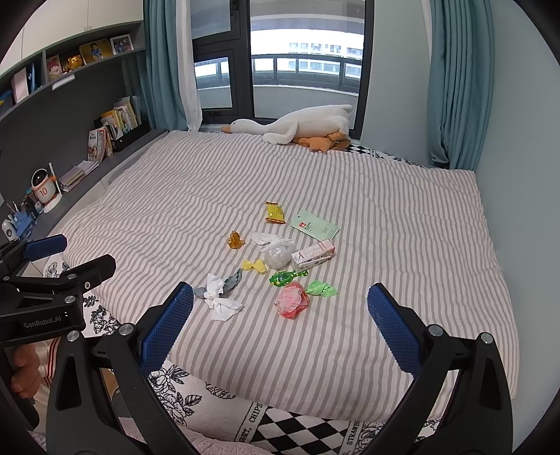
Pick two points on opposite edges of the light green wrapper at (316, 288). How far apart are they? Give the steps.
Physical span ≈ 8.0 cm
Opposite edges: (306, 287), (337, 290)
Span in pixels = √((337 − 306)² + (290 − 287)²) = 31 px
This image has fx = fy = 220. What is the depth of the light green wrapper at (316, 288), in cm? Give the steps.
Distance from the camera = focal length × physical span ÷ span in pixels = 220 × 8.0 ÷ 31 = 56.8 cm
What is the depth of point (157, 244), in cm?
63.8
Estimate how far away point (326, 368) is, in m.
0.374
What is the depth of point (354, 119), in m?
1.194
